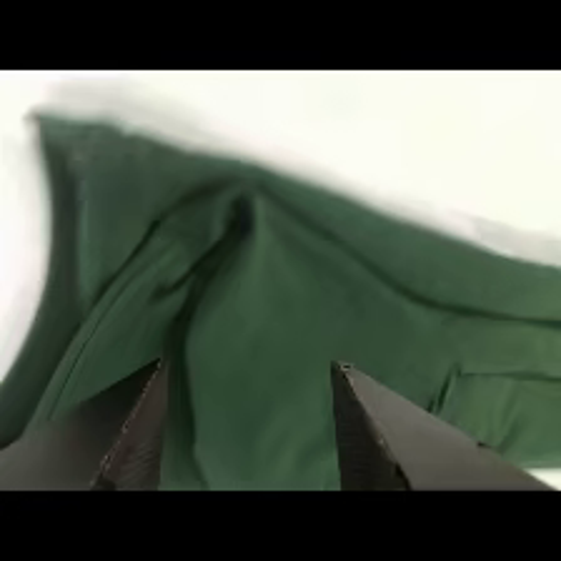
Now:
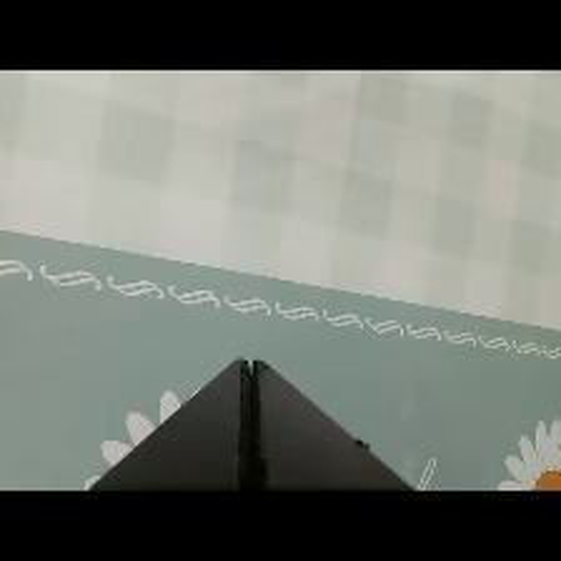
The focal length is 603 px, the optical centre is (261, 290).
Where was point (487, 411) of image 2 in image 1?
out of view
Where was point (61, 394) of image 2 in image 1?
out of view
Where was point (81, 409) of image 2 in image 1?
out of view
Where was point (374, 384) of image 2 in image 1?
out of view
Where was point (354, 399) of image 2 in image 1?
out of view
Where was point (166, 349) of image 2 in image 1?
out of view
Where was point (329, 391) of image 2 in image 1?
out of view
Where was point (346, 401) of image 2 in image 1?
out of view
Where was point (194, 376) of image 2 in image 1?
out of view
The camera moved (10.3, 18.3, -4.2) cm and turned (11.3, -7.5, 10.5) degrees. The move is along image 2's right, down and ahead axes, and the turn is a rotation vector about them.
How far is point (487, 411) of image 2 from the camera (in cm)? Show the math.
Same point in image 1: out of view, so can't triangulate
Depth by eye ≈ 45.1 cm
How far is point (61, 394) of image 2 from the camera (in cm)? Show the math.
Same point in image 1: out of view, so can't triangulate
Depth by eye ≈ 31.2 cm
